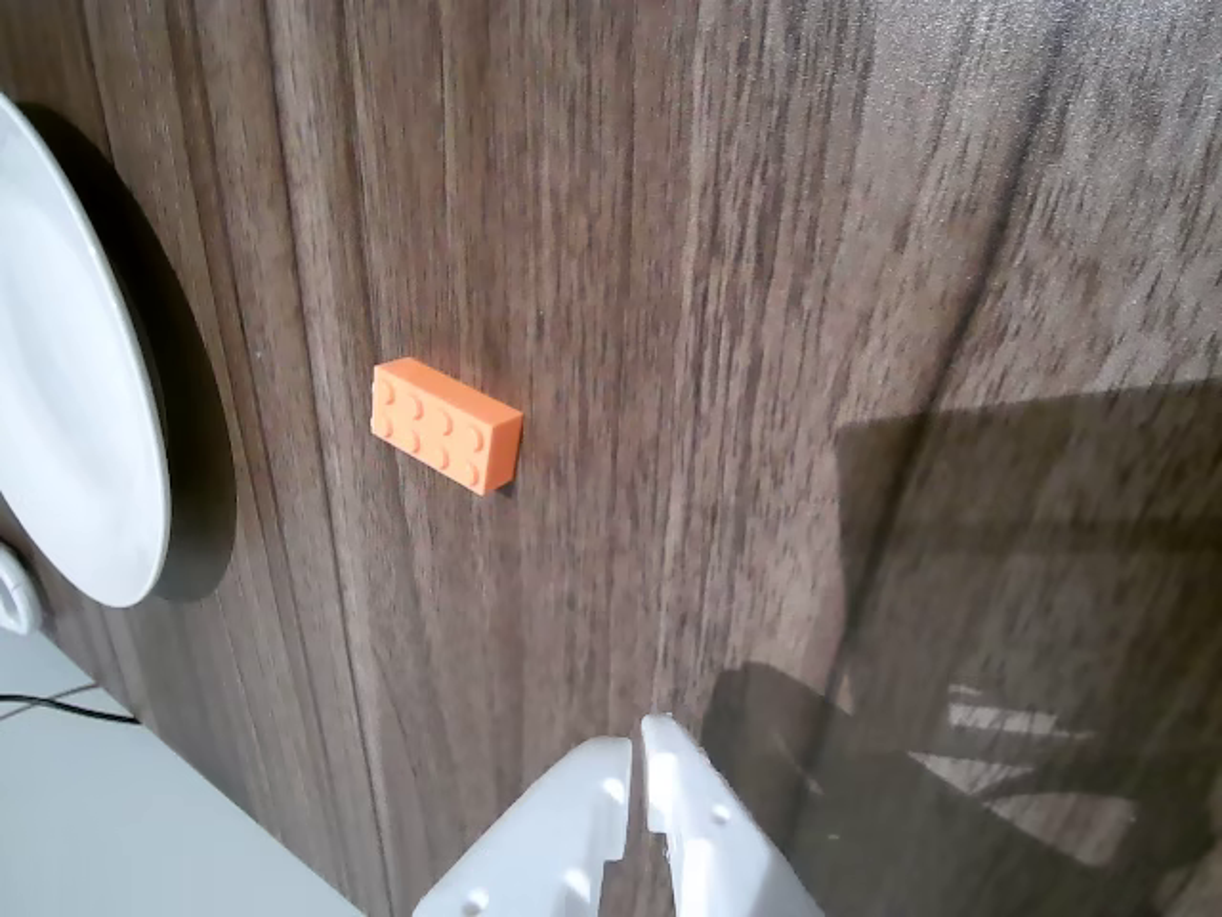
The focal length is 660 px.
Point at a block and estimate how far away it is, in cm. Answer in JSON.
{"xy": [445, 423], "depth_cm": 14.2}
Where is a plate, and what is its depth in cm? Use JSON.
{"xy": [79, 392], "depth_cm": 25.7}
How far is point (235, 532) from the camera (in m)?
0.239
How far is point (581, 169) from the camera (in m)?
0.118
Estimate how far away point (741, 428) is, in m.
0.119
